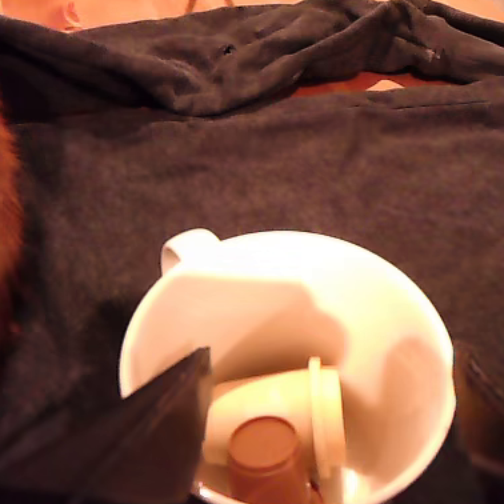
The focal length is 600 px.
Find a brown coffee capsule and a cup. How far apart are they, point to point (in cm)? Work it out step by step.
Brown coffee capsule: at (267, 471), depth ≈ 15.1 cm
Cup: at (272, 299), depth ≈ 18.2 cm
Offset in the image plane ≈ 3.9 cm
Depth offset = 18.2 - 15.1 = 3.1 cm
Distance = √(offset in the image plane² + depth offset²) = √(3.9² + 3.1²) = 5.0 cm
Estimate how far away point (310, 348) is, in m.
0.19
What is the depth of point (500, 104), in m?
0.36
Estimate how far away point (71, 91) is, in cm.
32.1
